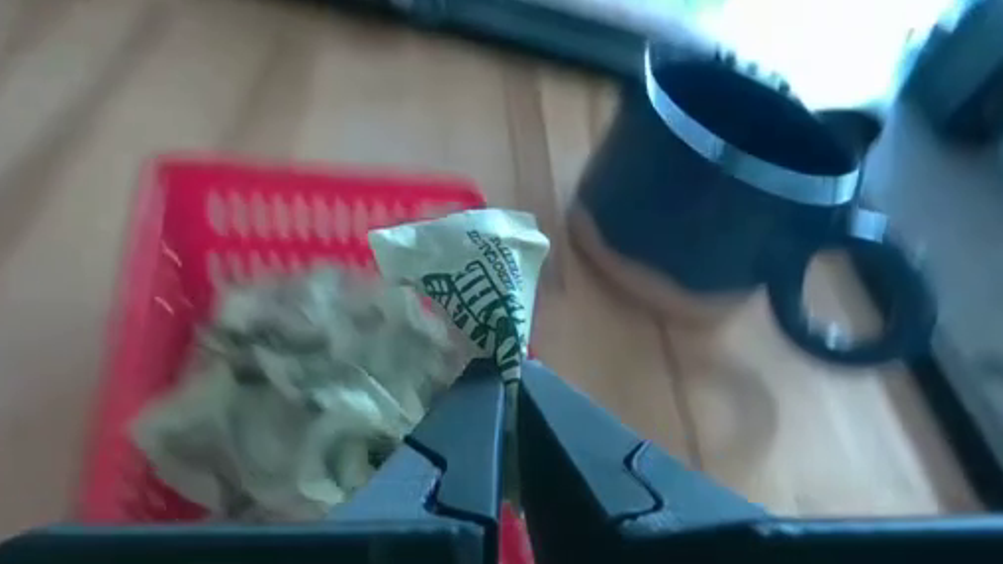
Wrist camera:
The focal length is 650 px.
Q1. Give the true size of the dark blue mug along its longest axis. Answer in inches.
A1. 5.5 in

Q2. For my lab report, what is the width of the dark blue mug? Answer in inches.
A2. 3.6 in

